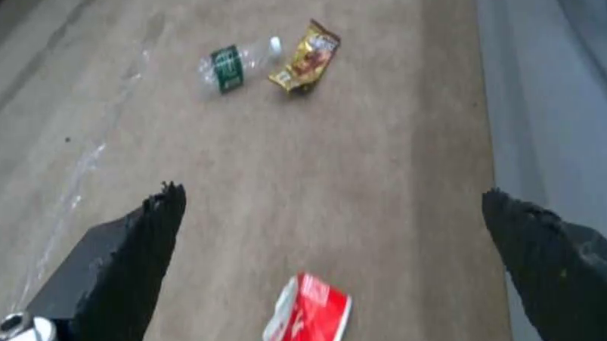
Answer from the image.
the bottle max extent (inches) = 7.1
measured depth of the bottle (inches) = 29.7
